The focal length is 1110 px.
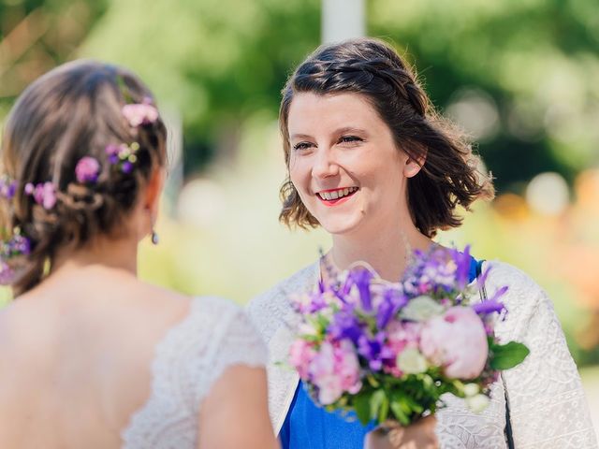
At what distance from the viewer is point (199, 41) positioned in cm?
1523

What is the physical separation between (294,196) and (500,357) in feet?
5.32

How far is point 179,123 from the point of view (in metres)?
18.3

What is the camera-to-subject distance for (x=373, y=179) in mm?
3850

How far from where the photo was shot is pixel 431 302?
2.76 metres

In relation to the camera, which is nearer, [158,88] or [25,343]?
[25,343]

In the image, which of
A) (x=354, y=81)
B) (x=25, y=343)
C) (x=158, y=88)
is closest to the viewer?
(x=25, y=343)

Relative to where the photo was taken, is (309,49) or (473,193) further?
(309,49)

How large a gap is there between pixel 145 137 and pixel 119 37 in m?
13.2

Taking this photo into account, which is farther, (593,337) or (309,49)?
(309,49)

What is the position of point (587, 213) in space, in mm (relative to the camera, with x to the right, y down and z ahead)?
(3203, -120, 12305)

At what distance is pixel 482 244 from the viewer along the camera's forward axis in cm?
958

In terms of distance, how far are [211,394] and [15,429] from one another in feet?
1.46

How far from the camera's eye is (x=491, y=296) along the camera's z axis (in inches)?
148

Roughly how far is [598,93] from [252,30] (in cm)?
505

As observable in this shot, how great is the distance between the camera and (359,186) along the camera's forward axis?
3.84m

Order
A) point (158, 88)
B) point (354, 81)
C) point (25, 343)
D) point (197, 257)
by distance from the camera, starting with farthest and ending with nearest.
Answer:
point (158, 88) → point (197, 257) → point (354, 81) → point (25, 343)

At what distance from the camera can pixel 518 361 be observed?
2.94 m

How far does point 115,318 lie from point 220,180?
42.8 feet

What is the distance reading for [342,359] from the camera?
2.69m

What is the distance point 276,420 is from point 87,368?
1507 mm

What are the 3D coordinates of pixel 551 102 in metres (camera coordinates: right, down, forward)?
(3.70, -1.79, 16.22)

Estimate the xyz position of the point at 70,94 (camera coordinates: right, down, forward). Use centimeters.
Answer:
(-51, -29, 248)
